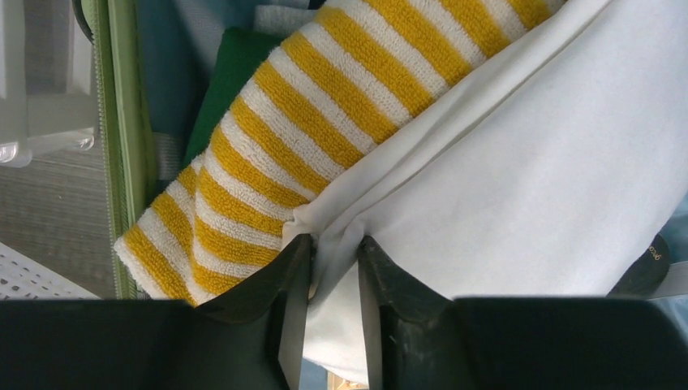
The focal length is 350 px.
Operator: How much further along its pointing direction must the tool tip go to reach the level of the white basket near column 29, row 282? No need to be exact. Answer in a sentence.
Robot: Measured along the approach axis, the fingertips are short of the white basket near column 29, row 282 by 54 mm.
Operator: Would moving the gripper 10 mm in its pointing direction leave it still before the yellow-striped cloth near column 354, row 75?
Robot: yes
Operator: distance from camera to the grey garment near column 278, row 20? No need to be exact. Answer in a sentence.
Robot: The grey garment near column 278, row 20 appears at a camera distance of 187 mm.
